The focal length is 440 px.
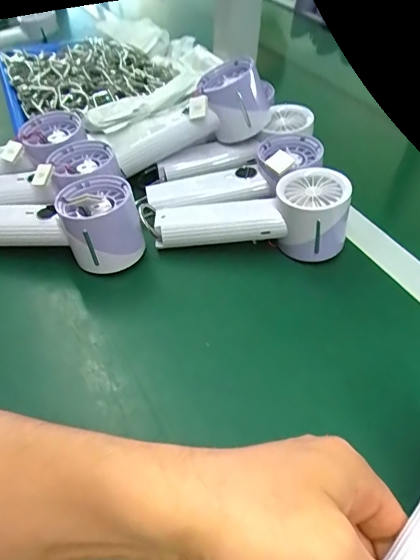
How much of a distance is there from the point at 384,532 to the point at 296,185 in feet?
0.889

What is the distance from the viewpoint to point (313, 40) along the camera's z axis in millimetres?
1009

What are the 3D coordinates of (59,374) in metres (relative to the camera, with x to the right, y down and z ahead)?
(-0.110, 0.069, 0.325)

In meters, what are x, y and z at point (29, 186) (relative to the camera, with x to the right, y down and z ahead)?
(-0.163, -0.085, 0.402)

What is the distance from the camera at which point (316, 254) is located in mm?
394

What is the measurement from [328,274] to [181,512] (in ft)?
0.896

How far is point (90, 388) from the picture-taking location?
30.9cm

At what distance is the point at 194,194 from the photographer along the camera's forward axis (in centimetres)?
42.8

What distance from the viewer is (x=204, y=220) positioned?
40.4 centimetres

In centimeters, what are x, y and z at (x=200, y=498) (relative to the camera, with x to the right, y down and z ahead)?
(-0.4, 9.0, 18.2)

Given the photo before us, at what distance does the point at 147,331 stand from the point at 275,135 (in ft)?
0.770

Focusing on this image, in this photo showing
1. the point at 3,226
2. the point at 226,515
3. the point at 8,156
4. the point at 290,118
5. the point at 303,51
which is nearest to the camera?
the point at 226,515

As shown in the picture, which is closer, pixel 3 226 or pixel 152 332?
pixel 152 332

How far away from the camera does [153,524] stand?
0.182 meters

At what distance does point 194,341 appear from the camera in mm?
338

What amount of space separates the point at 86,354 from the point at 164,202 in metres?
0.167

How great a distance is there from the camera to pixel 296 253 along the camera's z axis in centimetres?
40.3

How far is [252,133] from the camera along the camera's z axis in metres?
0.453

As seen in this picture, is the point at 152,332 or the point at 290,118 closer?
the point at 152,332

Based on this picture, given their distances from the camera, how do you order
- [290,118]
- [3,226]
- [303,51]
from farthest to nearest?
[303,51] → [290,118] → [3,226]

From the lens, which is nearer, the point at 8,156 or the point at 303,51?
the point at 8,156

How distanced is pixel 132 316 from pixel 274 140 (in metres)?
0.225

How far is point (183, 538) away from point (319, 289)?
0.257 meters
